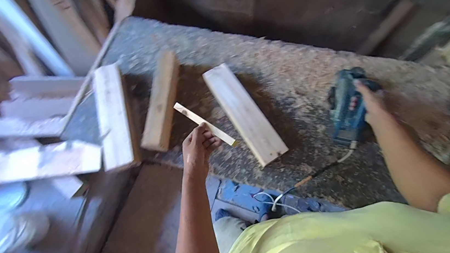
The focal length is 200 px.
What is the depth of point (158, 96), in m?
0.669
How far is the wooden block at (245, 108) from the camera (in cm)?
68.7
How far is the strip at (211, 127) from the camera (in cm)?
47.5
